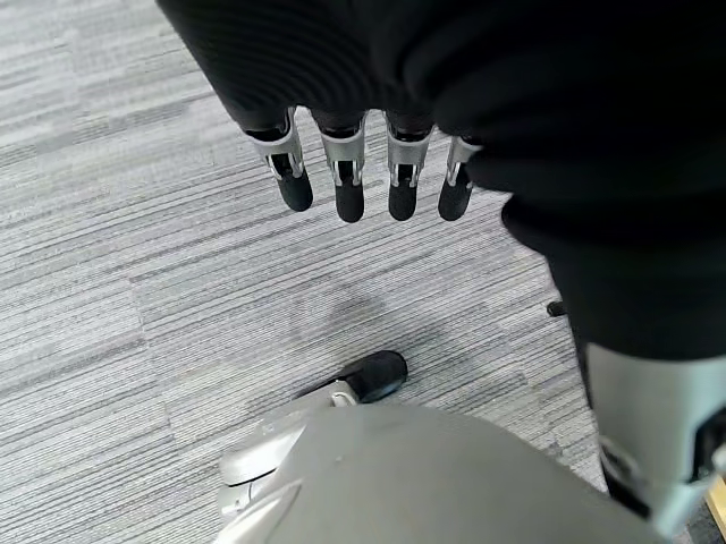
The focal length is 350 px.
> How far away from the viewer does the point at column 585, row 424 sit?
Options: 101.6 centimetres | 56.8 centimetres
56.8 centimetres
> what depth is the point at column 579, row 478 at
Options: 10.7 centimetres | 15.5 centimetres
10.7 centimetres
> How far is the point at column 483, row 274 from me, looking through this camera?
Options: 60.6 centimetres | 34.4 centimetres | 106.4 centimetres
60.6 centimetres
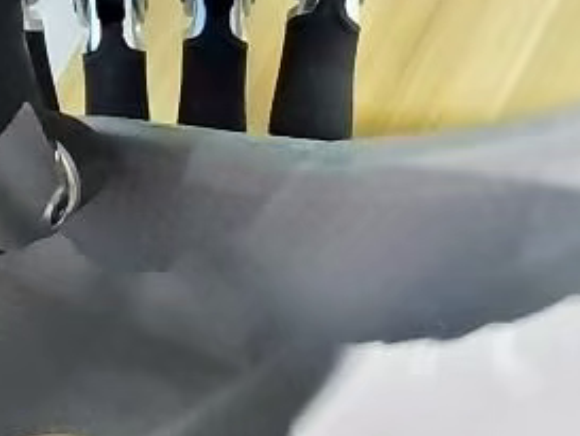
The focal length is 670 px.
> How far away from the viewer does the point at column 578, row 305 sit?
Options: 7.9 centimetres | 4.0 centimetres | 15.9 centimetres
15.9 centimetres
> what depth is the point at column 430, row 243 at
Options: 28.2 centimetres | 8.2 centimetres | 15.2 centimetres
15.2 centimetres
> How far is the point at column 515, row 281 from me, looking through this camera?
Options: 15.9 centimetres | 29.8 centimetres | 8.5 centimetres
15.9 centimetres
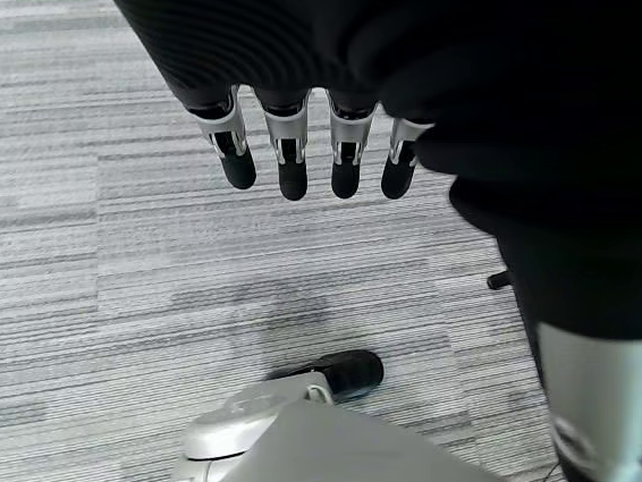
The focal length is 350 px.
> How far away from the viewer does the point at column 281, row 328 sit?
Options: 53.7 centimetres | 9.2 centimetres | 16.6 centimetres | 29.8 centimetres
53.7 centimetres
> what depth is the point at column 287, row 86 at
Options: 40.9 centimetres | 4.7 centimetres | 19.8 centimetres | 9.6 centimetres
9.6 centimetres
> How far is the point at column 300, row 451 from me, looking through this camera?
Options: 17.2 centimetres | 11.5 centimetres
17.2 centimetres
